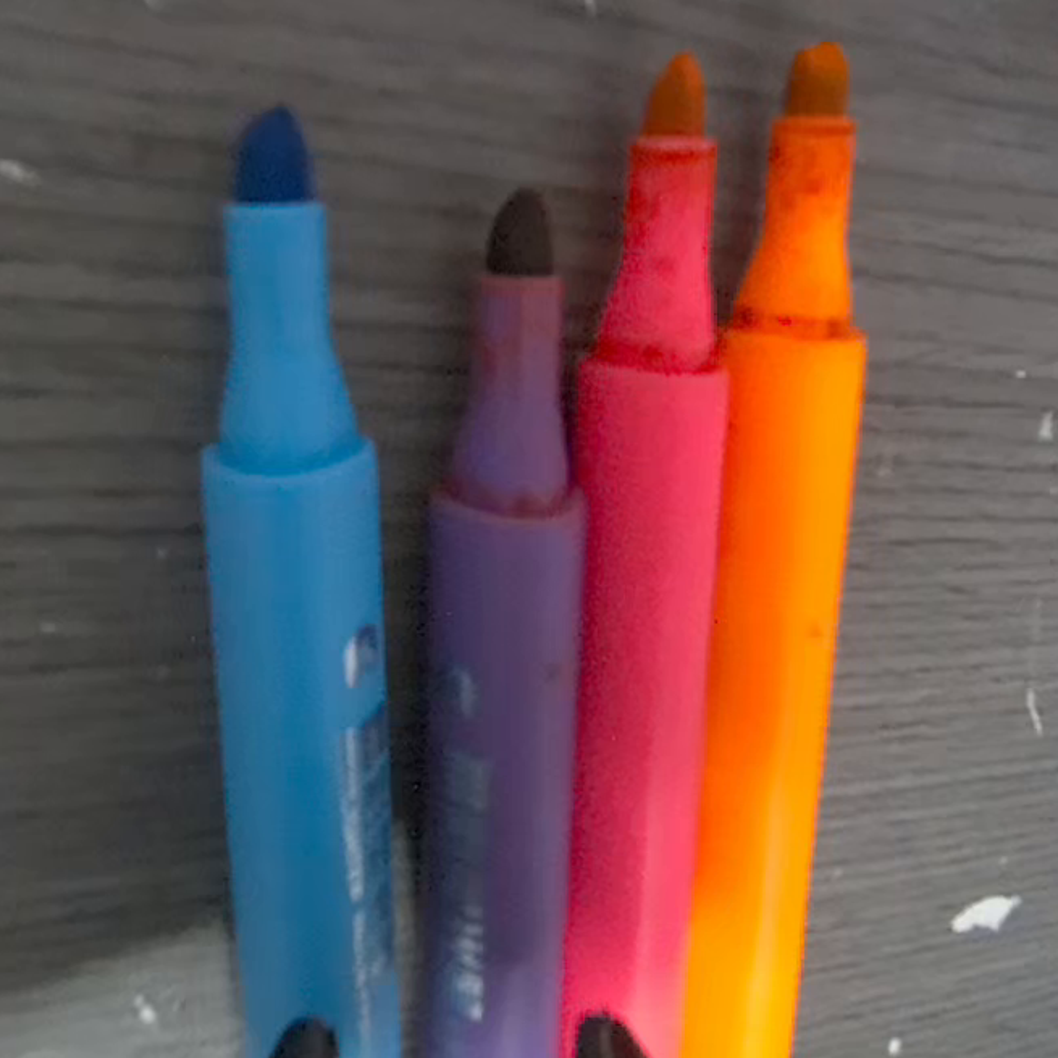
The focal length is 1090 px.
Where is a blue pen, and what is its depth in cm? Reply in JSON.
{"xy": [291, 478], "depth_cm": 8.3}
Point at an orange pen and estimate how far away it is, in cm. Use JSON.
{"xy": [797, 351], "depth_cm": 10.0}
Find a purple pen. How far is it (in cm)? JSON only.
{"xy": [506, 506], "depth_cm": 9.4}
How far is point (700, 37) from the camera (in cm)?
10.4
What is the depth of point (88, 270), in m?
0.089
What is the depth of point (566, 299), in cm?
10.6
